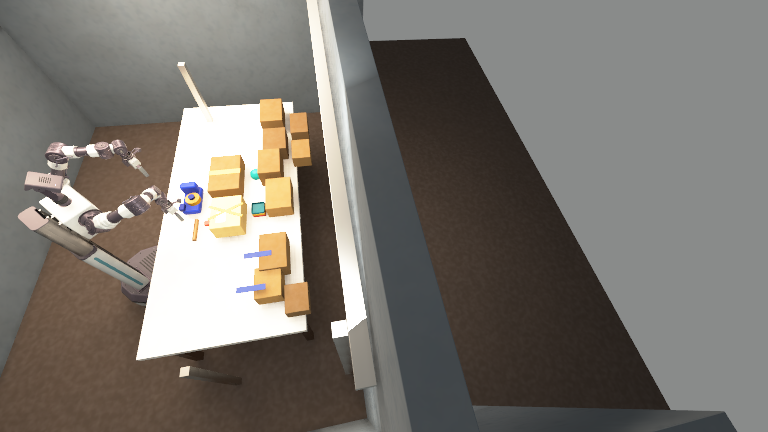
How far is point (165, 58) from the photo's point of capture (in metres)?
3.305

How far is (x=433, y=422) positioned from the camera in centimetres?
45.7

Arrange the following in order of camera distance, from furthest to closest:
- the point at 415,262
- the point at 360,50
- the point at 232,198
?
the point at 232,198
the point at 360,50
the point at 415,262

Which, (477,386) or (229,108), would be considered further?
(229,108)

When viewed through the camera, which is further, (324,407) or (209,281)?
(324,407)

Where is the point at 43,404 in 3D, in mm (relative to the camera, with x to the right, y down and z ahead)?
(-2617, 1449, 2395)

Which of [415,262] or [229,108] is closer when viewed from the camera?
[415,262]

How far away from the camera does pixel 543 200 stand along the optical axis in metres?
3.784

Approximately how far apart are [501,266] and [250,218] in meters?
2.495

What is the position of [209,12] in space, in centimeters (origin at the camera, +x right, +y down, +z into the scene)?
(-169.1, -197.2, 302.0)

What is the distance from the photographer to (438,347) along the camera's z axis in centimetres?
51.1

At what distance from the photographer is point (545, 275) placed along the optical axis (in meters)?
3.274

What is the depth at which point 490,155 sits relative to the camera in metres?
4.100

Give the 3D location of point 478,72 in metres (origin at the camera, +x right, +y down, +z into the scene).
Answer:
(1.522, -2.311, 5.020)

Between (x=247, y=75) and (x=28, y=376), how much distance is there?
337.0cm

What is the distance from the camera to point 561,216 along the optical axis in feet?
12.079

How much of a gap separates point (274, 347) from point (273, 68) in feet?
9.900

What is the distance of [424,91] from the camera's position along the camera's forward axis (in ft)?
15.324

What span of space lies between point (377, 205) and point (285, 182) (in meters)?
2.078

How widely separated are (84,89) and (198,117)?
160.4 centimetres

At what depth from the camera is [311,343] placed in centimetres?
276.2

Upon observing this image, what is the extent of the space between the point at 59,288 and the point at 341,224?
3356 mm

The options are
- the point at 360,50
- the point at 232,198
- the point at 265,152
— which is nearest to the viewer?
the point at 360,50
